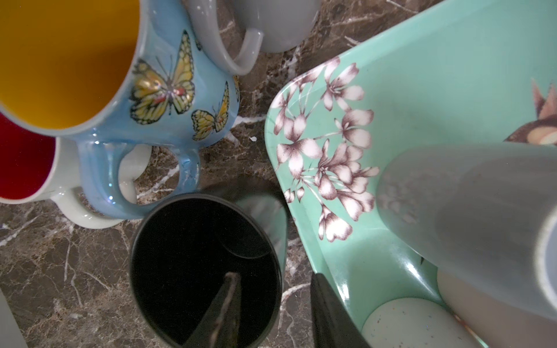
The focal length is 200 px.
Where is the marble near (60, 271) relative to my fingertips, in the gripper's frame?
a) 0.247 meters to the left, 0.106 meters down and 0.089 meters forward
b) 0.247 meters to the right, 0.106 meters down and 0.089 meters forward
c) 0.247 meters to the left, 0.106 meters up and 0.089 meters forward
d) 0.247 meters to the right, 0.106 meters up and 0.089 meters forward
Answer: a
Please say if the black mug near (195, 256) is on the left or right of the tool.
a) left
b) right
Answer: a
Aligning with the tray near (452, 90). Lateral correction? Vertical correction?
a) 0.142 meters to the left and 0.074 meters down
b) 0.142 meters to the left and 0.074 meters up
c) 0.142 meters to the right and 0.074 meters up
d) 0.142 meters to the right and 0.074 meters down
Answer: c
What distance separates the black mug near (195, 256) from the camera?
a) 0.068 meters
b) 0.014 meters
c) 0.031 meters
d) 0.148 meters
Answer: d
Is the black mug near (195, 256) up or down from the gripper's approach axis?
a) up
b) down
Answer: b
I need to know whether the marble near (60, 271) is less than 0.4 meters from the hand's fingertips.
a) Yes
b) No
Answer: a
